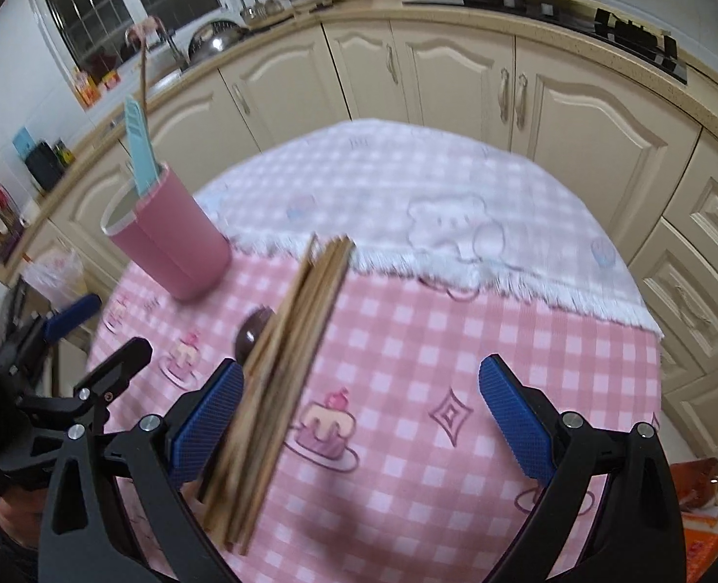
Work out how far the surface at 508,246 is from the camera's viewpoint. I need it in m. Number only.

0.203

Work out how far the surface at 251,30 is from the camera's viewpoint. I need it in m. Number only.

0.777

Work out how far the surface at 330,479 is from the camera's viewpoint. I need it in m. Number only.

0.160

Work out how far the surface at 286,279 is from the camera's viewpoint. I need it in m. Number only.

0.245

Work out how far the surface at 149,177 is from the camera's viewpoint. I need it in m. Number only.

0.205

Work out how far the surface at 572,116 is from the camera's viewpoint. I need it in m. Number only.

0.409

